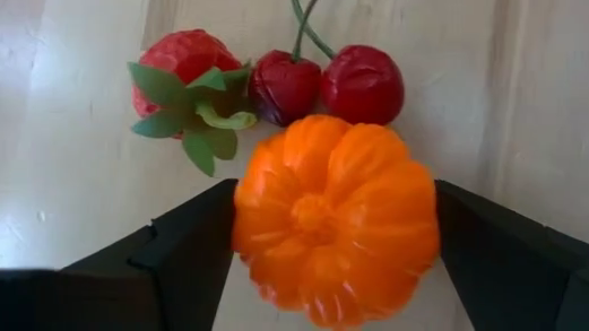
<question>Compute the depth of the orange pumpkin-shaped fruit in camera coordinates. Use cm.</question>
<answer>8.5 cm or so.</answer>
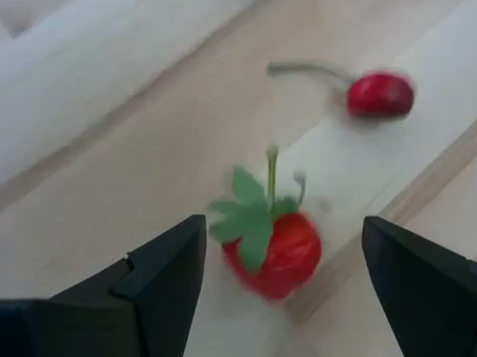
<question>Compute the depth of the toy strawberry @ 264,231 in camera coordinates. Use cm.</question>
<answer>10.5 cm or so.</answer>
